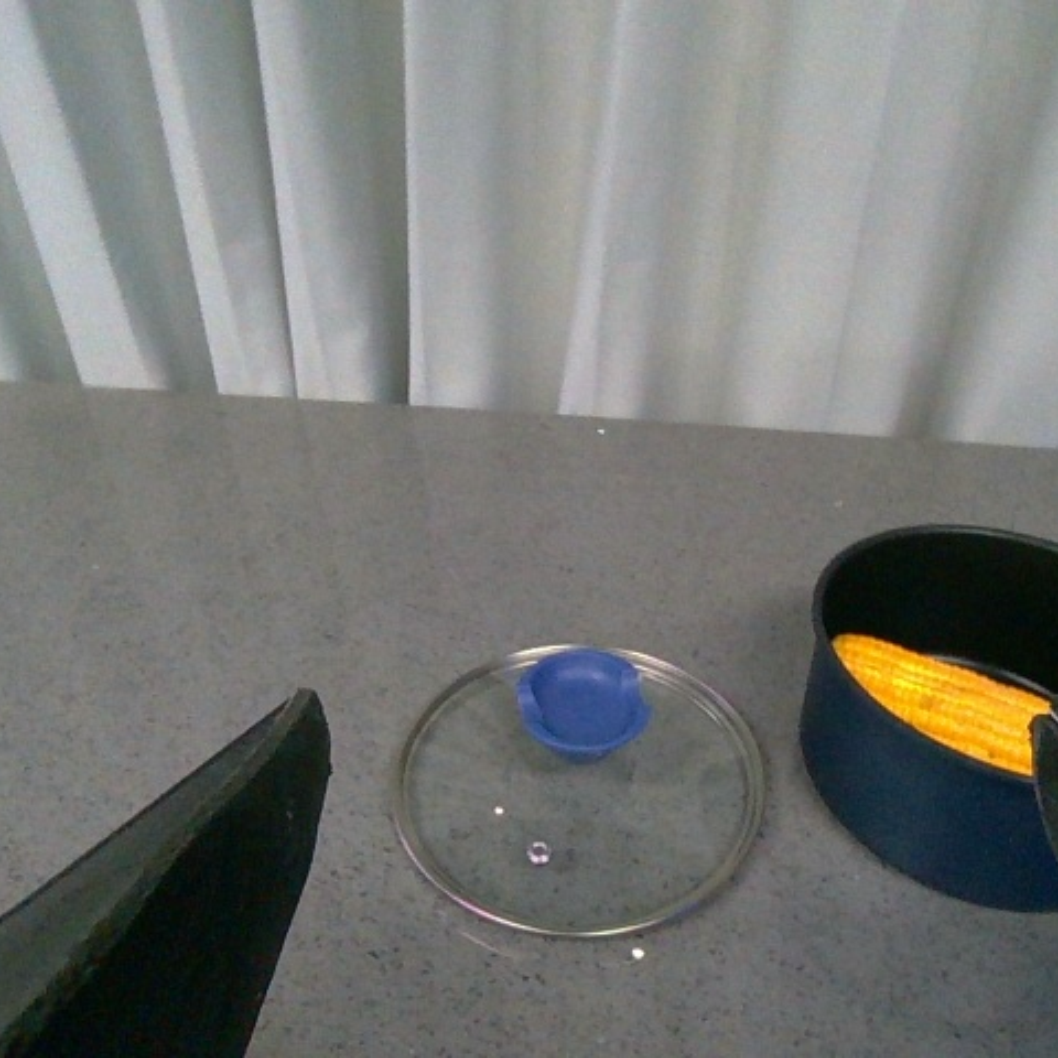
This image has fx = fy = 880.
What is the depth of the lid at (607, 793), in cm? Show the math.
True span ≈ 16.6 cm
Opposite edges: (398, 778), (763, 805)
Span in the image = √((763 - 398)² + (805 - 778)²) = 366 px
Distance = focal length × true span / span in the image = 880 × 16.6 / 366 = 39.9 cm
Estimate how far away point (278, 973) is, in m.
0.325
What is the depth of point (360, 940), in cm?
33.7
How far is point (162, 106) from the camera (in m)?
0.620
